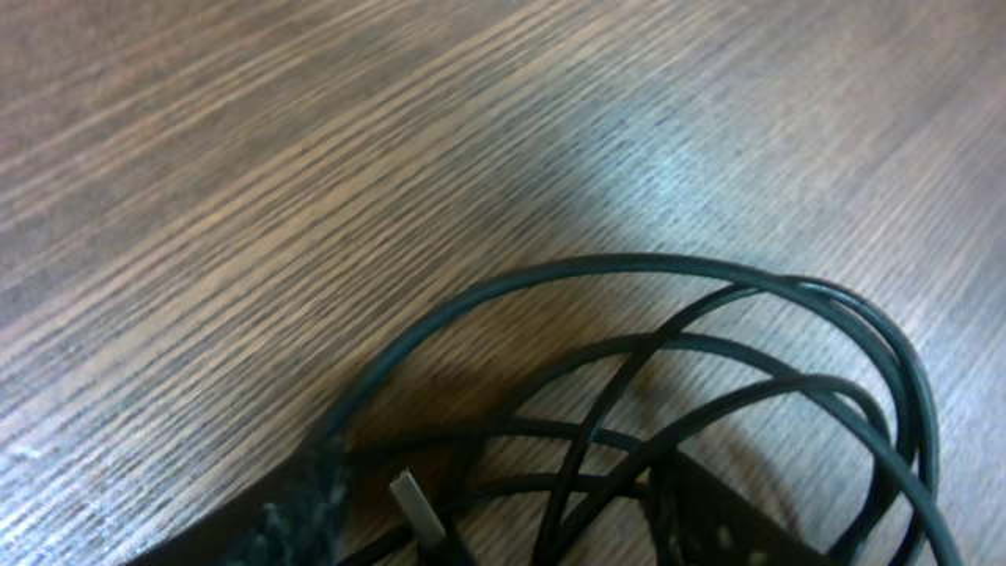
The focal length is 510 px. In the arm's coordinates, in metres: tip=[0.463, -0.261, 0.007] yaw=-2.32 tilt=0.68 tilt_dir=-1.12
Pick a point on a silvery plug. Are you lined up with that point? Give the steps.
Silvery plug: pixel (412, 503)
Where the gripper would land if it went straight down: (477, 451)
Gap right in the picture ≈ -0.015 m
Gap up in the picture ≈ -0.009 m
Picture right, in the arm's axes = (cos(yaw), sin(yaw)) = (cos(-2.32), sin(-2.32)) = (-0.681, -0.732)
Picture up, in the arm's axes = (-sin(yaw), cos(yaw)) = (0.732, -0.681)
Move = gap right × picture right + gap up × picture up = -0.015 × (-0.681, -0.732) + (-0.009) × (0.732, -0.681) = (0.004, 0.017) m
New position = tip + move = (0.463, -0.261) + (0.004, 0.017) = (0.467, -0.244) m
Length of the move = √(0.004² + 0.017²) = 0.017 m
Lined up (within 0.02 m)? 0.017 < 0.02, so yes
